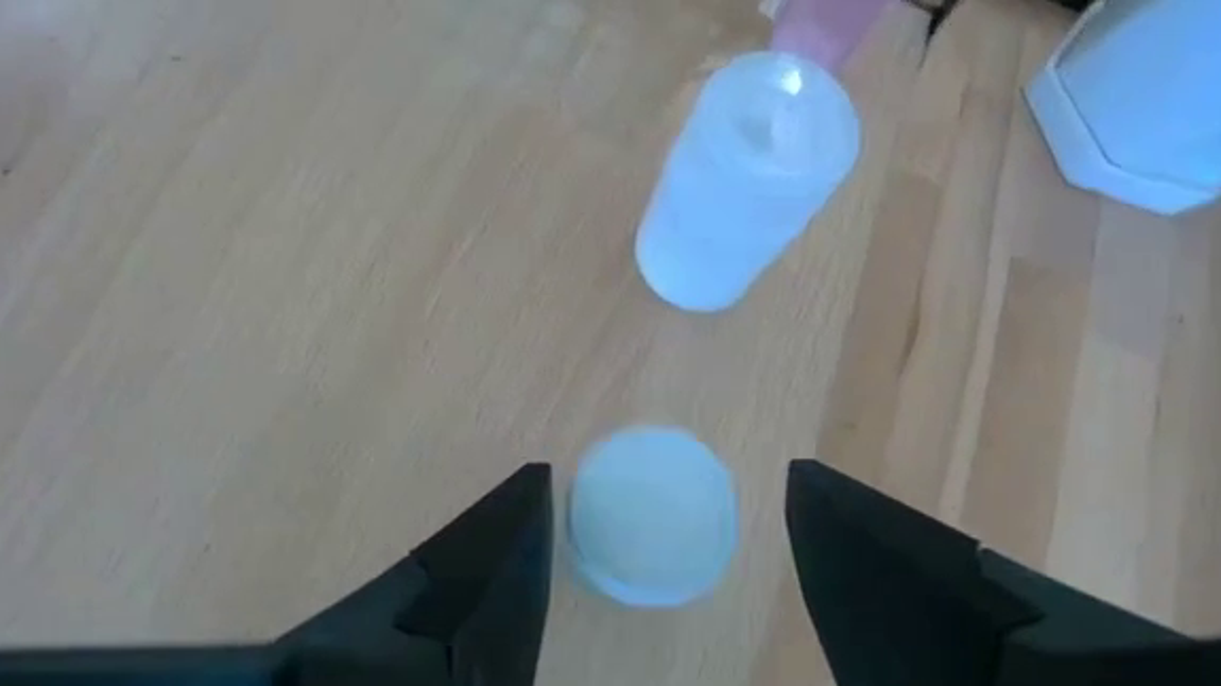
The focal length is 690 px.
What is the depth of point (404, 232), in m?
0.175
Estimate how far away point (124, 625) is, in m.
0.143
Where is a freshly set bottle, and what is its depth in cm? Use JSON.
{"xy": [655, 512], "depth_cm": 10.3}
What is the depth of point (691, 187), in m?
0.139
